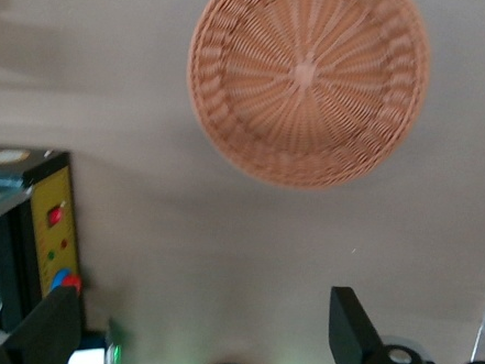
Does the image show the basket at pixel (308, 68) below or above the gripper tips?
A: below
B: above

B

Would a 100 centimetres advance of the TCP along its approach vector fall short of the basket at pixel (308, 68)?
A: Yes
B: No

B

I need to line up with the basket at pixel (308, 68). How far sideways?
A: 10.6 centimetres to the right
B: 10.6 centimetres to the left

A

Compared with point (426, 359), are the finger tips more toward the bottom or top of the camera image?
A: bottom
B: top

B

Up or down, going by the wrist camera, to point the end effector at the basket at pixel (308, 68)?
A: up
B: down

A

